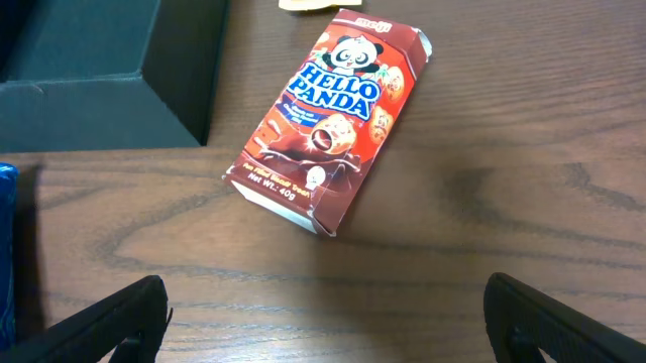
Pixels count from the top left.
Q: How far does the Hello Panda box located at 297,171 sit from the gripper fingertips in millimetres? Roughly is fine. Just the number.
A: 92
